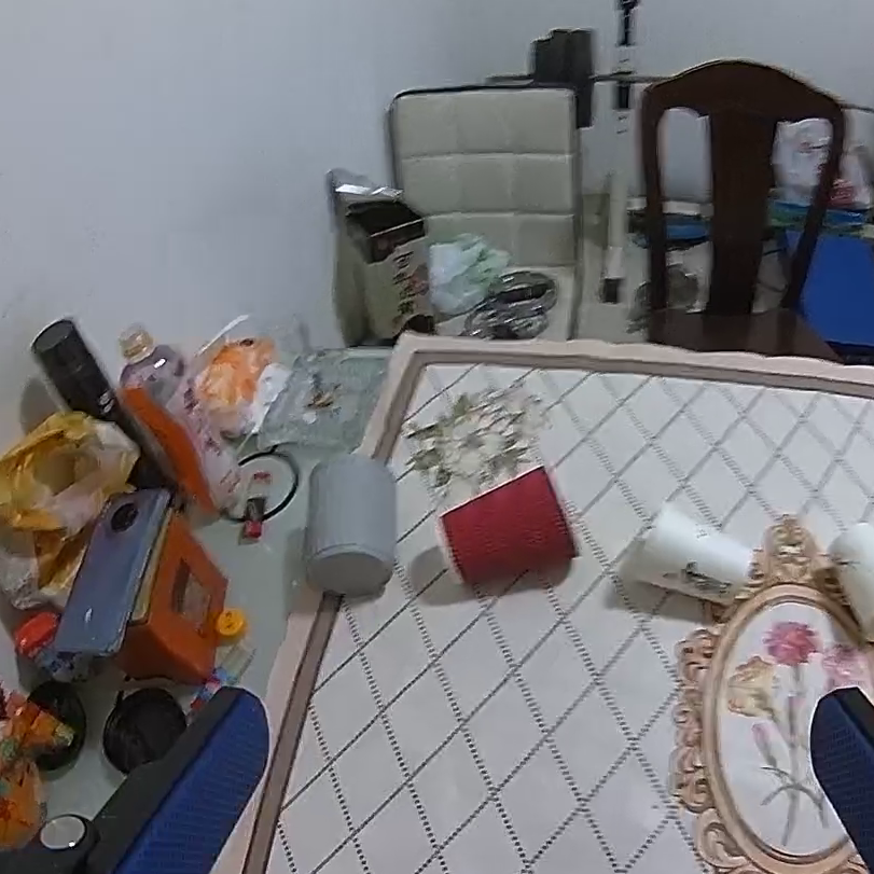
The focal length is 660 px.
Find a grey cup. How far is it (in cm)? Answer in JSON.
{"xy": [350, 525], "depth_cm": 55.1}
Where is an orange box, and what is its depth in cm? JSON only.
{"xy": [176, 598], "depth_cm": 50.0}
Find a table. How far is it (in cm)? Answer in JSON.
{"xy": [531, 792], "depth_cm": 47.4}
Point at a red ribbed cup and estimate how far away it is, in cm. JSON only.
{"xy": [507, 525], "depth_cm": 54.7}
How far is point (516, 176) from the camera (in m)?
1.325
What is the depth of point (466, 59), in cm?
176.5
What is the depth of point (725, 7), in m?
1.671
